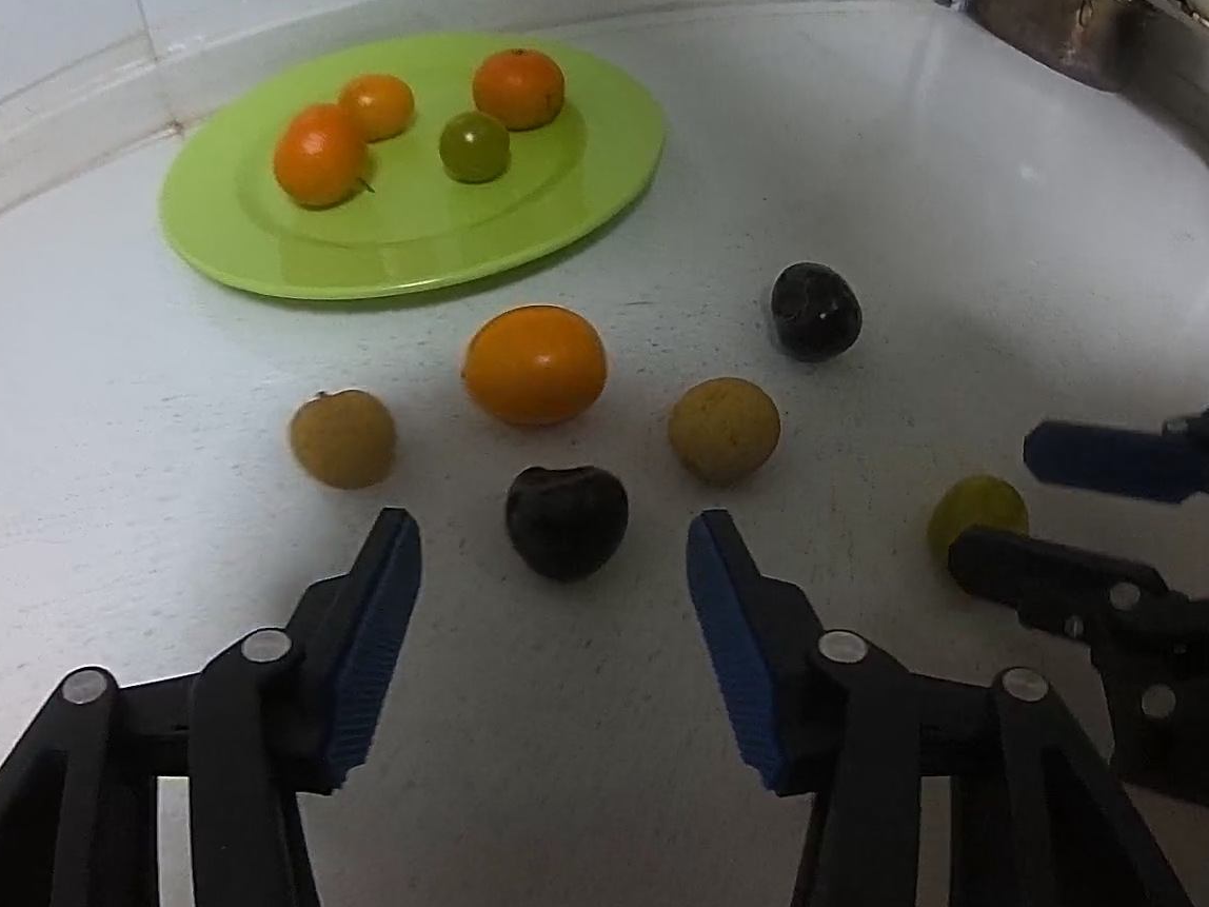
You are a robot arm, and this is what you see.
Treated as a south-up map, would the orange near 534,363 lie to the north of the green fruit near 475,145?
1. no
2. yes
2
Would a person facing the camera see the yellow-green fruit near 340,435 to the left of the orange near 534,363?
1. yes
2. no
2
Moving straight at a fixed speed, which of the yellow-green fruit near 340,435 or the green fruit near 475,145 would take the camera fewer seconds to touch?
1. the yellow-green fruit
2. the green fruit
1
